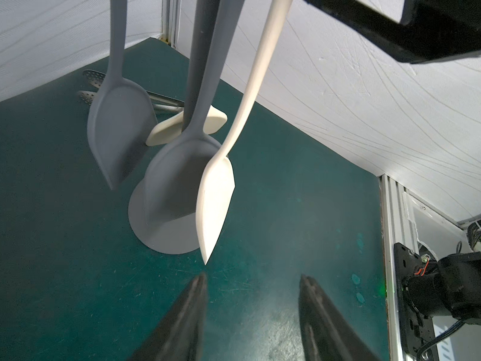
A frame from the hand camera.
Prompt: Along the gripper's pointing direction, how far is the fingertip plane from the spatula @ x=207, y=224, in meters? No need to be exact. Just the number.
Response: 0.05

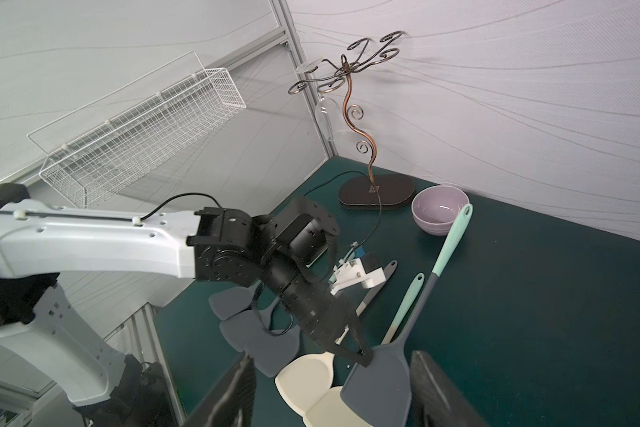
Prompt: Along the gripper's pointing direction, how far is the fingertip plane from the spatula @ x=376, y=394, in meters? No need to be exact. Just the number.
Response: 0.17

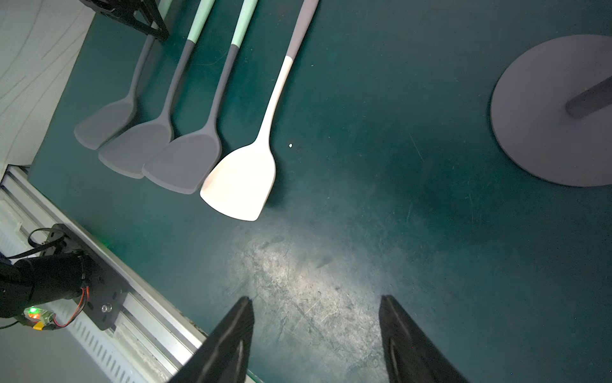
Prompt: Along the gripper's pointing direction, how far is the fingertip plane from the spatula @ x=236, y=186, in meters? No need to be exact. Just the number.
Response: 0.18

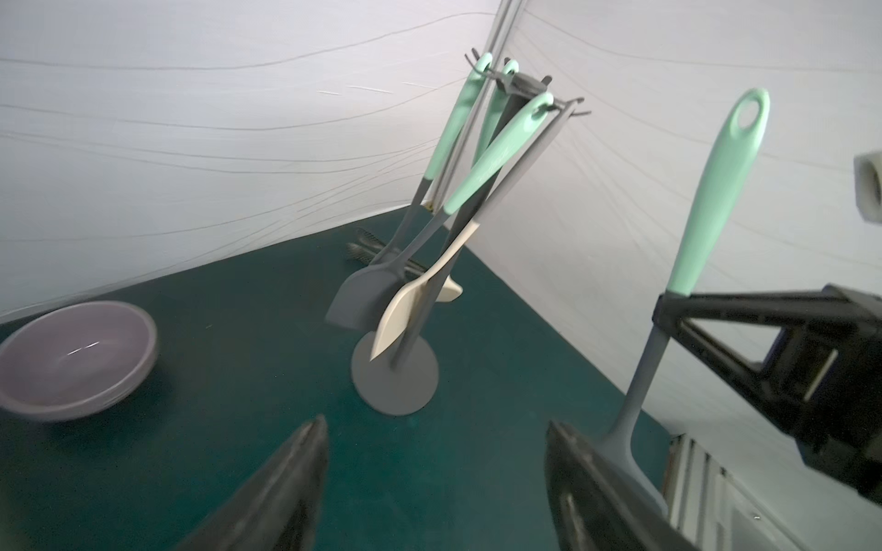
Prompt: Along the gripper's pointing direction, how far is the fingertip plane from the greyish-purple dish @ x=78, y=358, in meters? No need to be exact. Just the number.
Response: 0.19

